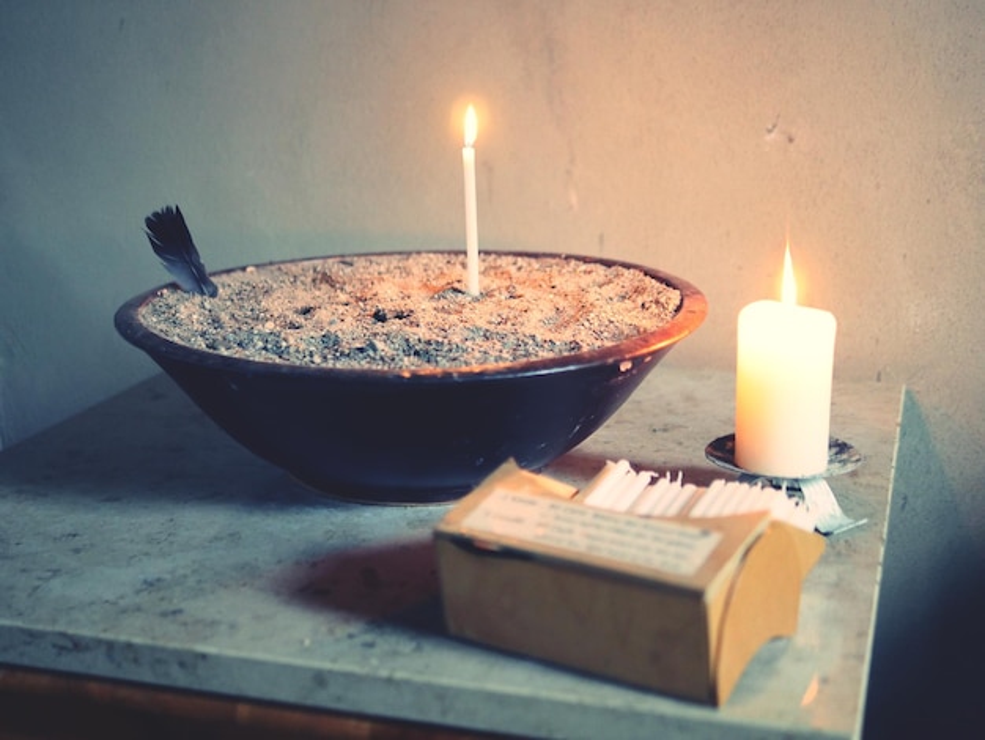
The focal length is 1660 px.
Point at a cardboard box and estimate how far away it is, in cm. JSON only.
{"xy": [617, 586], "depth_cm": 87.0}
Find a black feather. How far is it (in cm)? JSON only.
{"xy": [178, 251], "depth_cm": 119.6}
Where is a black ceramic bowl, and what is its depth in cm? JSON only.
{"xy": [413, 410], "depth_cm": 100.0}
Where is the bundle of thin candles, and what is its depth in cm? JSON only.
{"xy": [686, 498], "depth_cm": 96.6}
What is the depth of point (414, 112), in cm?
143.5
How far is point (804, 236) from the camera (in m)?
1.344
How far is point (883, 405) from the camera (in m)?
1.298
